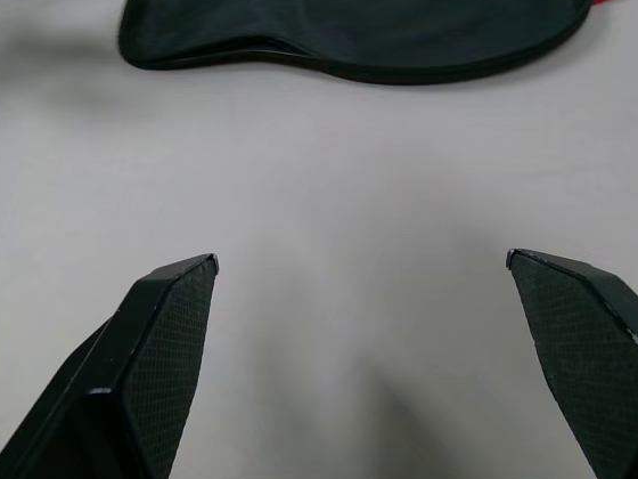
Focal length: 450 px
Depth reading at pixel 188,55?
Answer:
approximately 24.8 cm
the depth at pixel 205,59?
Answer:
approximately 24.7 cm
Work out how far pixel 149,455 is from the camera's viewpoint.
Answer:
approximately 6.6 cm
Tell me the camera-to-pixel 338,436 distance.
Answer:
approximately 13.6 cm
